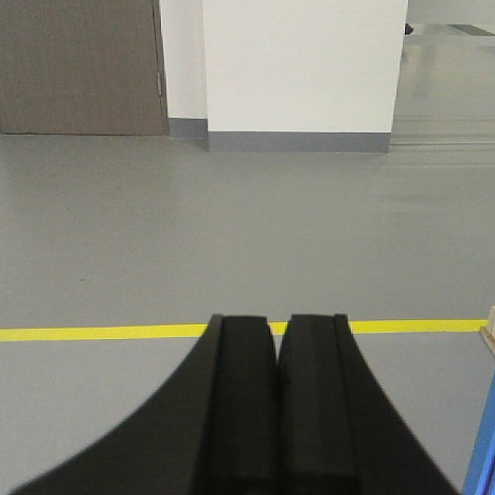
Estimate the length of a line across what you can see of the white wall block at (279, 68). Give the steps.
Real span ~ 96.1 cm
Opposite edges: (206, 68), (399, 68)
Span in the image = 399 - 206 = 193 px
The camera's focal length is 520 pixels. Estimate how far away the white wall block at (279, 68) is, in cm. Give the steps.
Depth = focal length * real span / span in the image = 520 * 96.1 / 193 = 258.9 cm
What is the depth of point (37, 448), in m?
1.15
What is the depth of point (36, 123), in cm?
295.8
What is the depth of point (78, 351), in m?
1.43
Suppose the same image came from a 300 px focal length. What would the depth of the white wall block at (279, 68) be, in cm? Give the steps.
Depth = focal length * real span / span in the image = 300 * 96.1 / 193 = 149.4 cm
